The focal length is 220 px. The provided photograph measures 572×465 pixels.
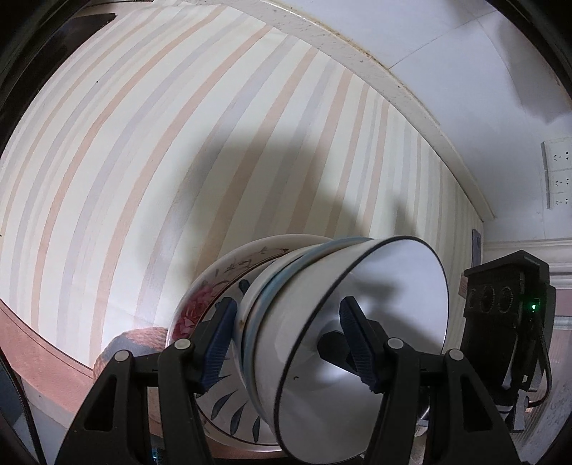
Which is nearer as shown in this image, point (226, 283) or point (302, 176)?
point (226, 283)

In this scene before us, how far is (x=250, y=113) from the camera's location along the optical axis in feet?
0.63

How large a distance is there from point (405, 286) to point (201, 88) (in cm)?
24.9

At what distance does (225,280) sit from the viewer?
14.0cm

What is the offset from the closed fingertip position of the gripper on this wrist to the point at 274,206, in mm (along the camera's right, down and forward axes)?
(-13, -68, 68)

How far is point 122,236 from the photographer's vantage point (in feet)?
0.46

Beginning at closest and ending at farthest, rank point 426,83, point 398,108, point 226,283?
point 226,283
point 426,83
point 398,108

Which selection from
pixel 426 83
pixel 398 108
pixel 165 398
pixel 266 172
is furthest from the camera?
pixel 398 108

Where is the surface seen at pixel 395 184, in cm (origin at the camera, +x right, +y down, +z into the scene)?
(14.8, -8.2, 27.3)

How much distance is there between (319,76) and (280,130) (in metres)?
0.12

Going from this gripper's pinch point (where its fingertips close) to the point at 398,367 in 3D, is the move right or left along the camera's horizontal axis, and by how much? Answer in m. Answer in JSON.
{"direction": "right", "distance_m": 0.037}

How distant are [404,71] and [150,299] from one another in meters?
0.44

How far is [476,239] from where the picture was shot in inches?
16.31

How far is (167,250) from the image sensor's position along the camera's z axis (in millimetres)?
158

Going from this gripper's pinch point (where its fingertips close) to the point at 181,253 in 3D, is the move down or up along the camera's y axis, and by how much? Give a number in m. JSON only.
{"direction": "up", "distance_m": 0.027}

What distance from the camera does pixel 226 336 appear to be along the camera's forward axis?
9.0 cm

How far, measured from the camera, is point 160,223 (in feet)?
0.51

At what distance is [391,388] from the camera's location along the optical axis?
0.05m

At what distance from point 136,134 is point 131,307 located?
0.494 feet

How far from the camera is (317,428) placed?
8.9 cm

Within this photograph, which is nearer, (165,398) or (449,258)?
(165,398)

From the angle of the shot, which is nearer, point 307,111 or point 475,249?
point 307,111

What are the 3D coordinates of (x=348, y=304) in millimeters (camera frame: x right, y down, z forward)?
(29, 29, 101)

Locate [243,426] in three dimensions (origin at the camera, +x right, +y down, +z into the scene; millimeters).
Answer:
(-39, 160, 141)

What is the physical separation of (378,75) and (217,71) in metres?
0.24

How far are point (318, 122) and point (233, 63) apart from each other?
124 millimetres

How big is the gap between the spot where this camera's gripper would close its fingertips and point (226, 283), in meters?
0.04
